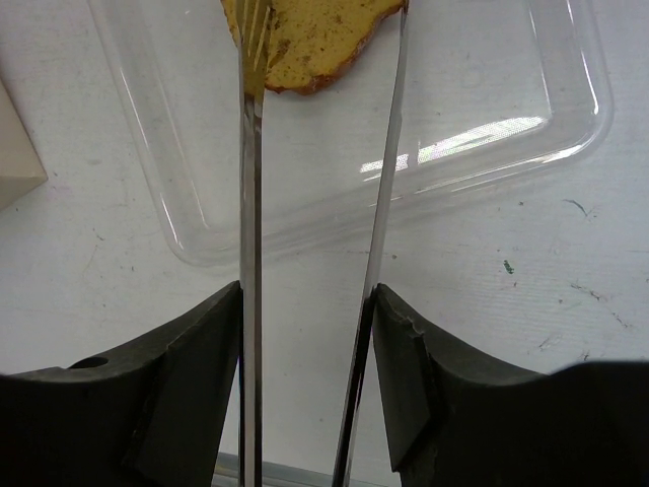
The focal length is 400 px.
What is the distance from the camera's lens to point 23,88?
0.280 m

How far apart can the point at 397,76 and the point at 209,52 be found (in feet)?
0.377

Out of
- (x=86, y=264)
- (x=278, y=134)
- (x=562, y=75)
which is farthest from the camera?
(x=86, y=264)

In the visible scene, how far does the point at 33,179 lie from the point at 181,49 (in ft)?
0.477

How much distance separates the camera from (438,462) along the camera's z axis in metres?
0.070

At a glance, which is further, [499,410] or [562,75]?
[562,75]

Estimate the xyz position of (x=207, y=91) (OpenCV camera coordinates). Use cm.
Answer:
(-7.2, -9.7, 24.4)

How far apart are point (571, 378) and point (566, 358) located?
0.216 metres

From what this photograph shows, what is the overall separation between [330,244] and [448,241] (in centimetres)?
6.9

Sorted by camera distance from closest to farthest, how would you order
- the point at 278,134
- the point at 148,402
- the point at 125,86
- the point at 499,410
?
the point at 499,410 < the point at 148,402 < the point at 278,134 < the point at 125,86

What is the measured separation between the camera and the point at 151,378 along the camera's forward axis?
71 mm

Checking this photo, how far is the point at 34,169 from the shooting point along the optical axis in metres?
0.282

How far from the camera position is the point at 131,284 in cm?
28.6

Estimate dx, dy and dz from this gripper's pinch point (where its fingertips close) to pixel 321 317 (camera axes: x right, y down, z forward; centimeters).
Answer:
(0.5, 2.6, 10.1)

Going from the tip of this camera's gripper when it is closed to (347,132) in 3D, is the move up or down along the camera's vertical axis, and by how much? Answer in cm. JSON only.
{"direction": "up", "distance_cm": 8.3}

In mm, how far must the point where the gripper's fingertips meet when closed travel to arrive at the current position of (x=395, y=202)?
99

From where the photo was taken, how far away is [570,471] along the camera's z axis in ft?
0.120

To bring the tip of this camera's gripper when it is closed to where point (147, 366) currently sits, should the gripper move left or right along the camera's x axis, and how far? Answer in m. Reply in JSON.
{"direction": "left", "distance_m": 0.026}

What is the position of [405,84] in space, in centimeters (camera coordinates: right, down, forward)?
(4.3, -8.9, 21.3)

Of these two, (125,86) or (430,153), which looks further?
(125,86)

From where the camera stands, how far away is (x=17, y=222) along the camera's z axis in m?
0.305

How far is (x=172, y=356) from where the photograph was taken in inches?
3.20

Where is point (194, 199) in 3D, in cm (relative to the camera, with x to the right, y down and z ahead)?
(-8.6, -3.3, 26.0)

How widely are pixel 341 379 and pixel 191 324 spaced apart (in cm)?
17.1

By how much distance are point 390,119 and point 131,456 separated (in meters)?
0.197

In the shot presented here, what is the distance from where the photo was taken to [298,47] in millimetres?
201

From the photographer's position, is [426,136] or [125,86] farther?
[125,86]
